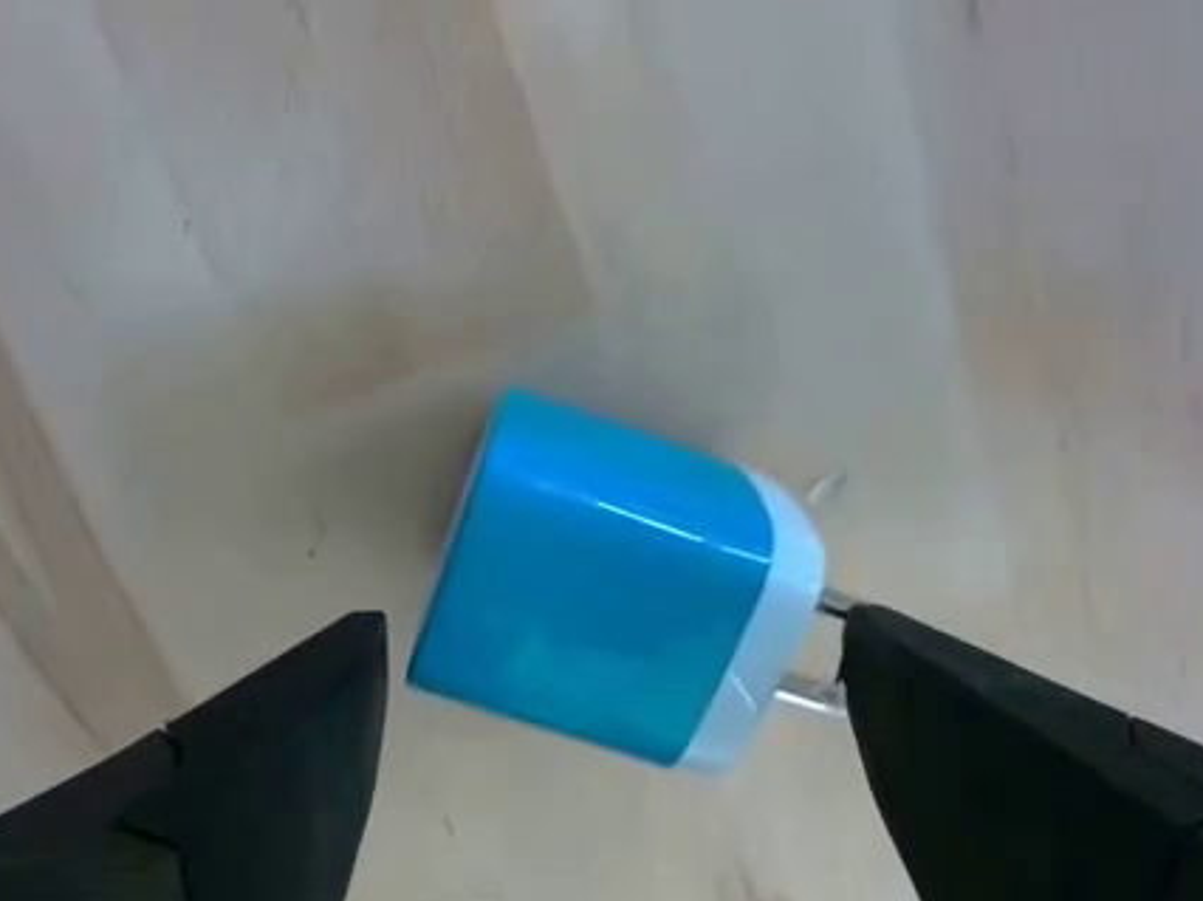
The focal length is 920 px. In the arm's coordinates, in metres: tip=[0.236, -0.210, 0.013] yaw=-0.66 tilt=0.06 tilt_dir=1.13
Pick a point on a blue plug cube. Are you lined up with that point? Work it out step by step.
Blue plug cube: at (591, 611)
Where the gripper would land: (641, 665)
Error right in the image ~ -0.006 m
Error up in the image ~ 0.009 m
Image right, in the arm's axes = (cos(yaw), sin(yaw)) = (cos(-0.66), sin(-0.66)) = (0.790, -0.613)
Image up, in the arm's axes = (-sin(yaw), cos(yaw)) = (0.613, 0.790)
Move = error right * image right + error up * image up = -0.006 * (0.790, -0.613) + 0.009 * (0.613, 0.790) = (0.001, 0.011) m
New position = tip + move = (0.236, -0.210) + (0.001, 0.011) = (0.237, -0.199) m
Distance to move = sqrt(0.001**2 + 0.011**2) = 0.011 m
Lined up (within 0.02 m)? 0.011 < 0.02, so yes
